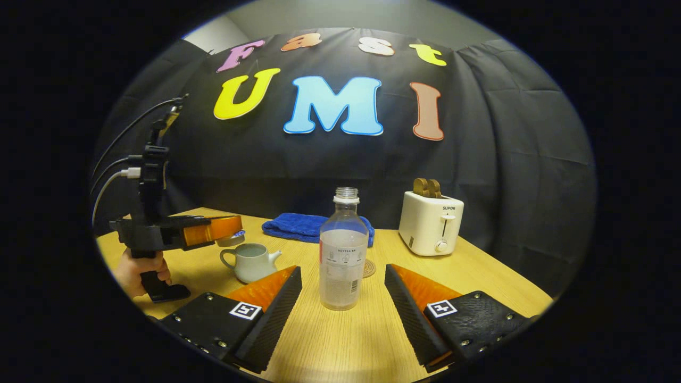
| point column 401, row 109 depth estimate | 56.8 cm. |
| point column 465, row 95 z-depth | 52.5 cm. |
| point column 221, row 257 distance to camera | 23.0 cm. |
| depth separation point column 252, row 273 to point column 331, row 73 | 33.1 cm. |
